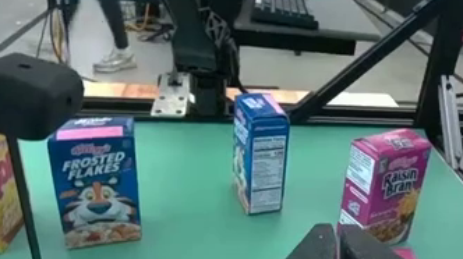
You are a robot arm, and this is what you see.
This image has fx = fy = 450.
<question>Depth reading at the blue box @ <92, 144> (centimetres)?</question>
<answer>39.7</answer>
<question>Does the blue box @ <92, 144> stretch wider than 9.9cm?</question>
<answer>Nope.</answer>
<question>Please report the distance between the lens and the pink Raisin Bran box @ <391, 153>. I need it in centimetres.</question>
<answer>43.2</answer>
